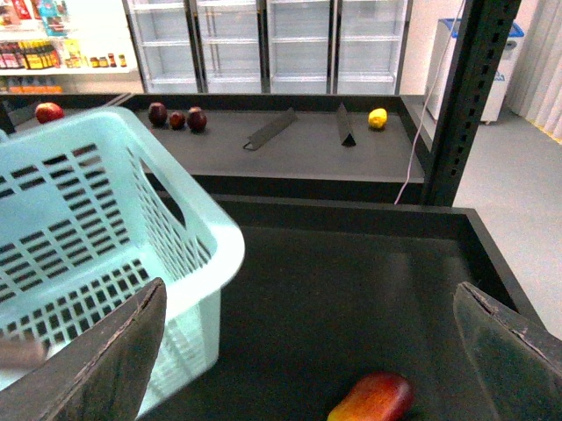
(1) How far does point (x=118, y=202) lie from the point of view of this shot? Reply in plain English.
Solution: Point (x=118, y=202) appears at a camera distance of 447 mm.
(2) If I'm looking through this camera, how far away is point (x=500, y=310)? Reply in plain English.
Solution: The depth of point (x=500, y=310) is 82 mm.
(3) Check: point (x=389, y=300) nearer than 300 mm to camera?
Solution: no
